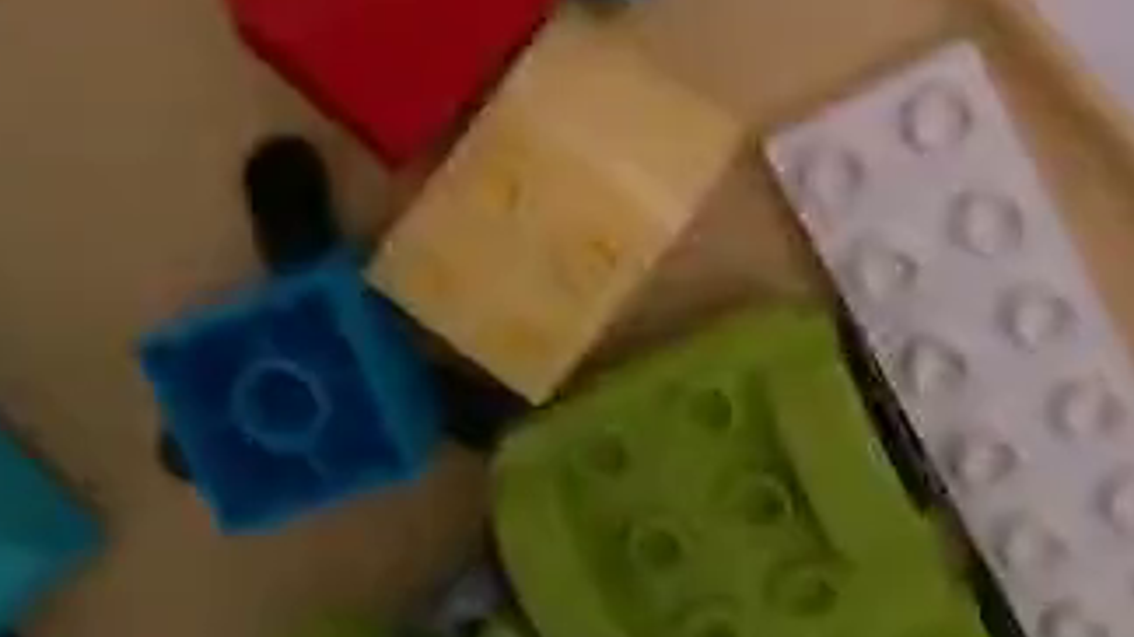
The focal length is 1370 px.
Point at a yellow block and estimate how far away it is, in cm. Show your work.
Position in the image: (589, 159)
Opposite edges: (449, 340), (657, 71)
Apparent span = sqrt((657 - 449)^2 + (340 - 71)^2) = 340 px
Real span ≈ 4.8 cm
Distance = focal length * real span / apparent span = 1370 * 4.8 / 340 = 19.3 cm
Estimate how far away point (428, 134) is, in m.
0.18
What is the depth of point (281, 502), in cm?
19.7
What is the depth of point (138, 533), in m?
0.24
